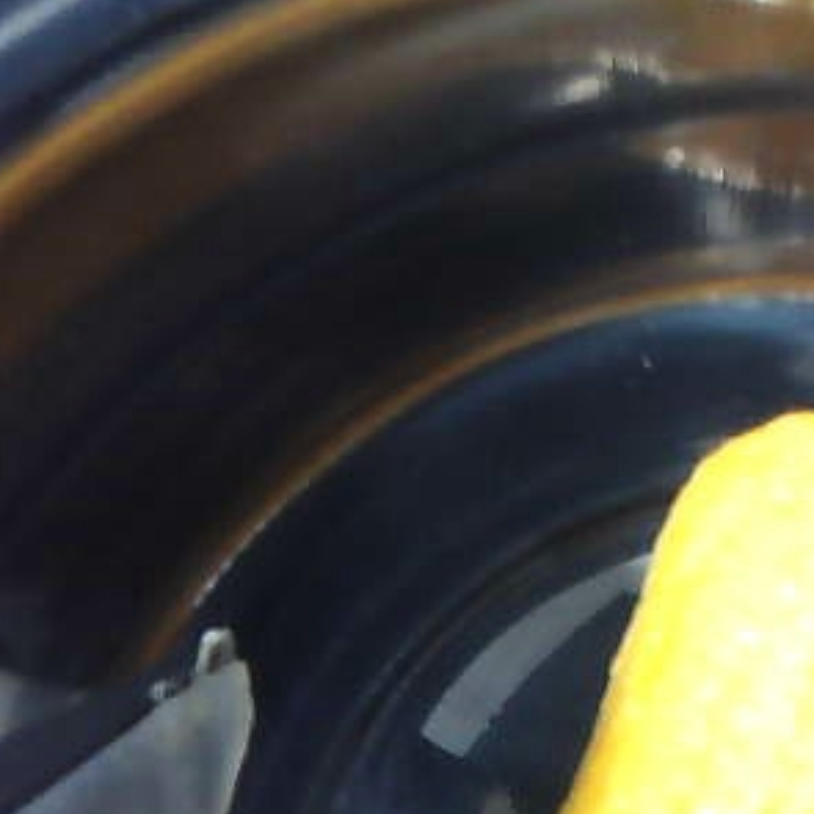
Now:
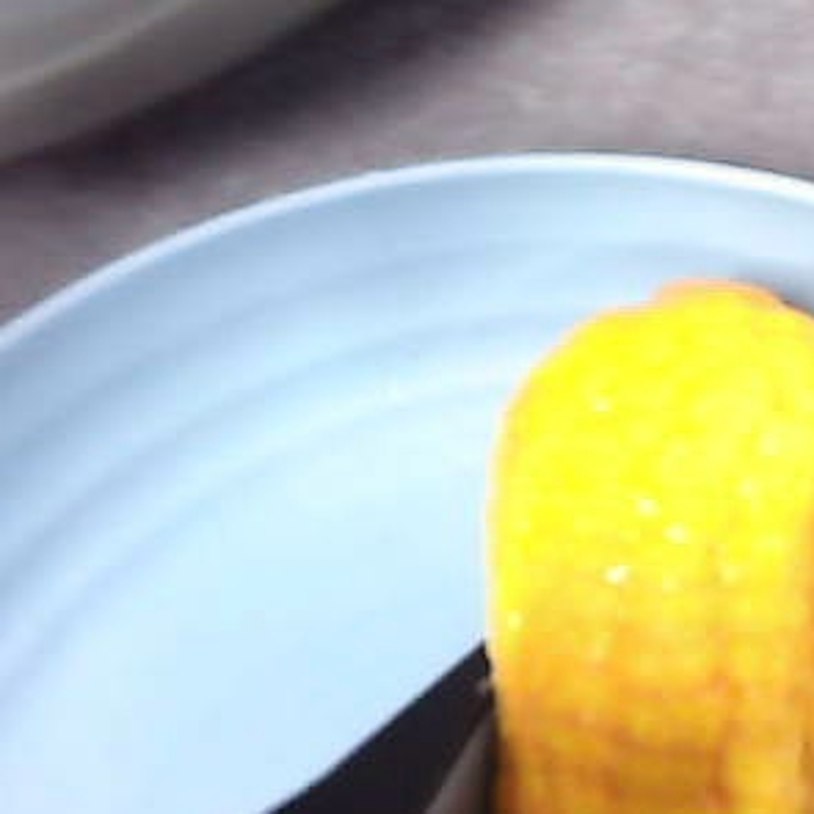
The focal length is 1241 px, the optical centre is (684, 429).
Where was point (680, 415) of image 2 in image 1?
moved
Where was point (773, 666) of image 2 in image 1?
moved
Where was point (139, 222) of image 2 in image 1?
out of view
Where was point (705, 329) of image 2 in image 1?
moved
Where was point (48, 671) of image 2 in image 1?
out of view
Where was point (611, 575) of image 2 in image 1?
moved
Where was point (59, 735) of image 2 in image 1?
out of view
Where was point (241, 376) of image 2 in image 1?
out of view
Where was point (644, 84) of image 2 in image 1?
out of view
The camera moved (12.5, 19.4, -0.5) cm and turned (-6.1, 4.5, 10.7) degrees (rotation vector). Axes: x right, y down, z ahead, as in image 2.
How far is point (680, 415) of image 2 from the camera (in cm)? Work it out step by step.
Match in image 1: it moved, so can't triangulate
Depth by eye ≈ 10.9 cm
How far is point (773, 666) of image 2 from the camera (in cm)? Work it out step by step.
Match in image 1: it moved, so can't triangulate
Depth by eye ≈ 10.2 cm
